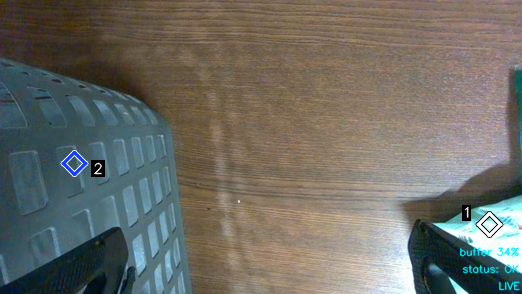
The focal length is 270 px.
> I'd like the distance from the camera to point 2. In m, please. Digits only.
0.14
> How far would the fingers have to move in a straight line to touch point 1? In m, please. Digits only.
0.26
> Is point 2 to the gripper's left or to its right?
left
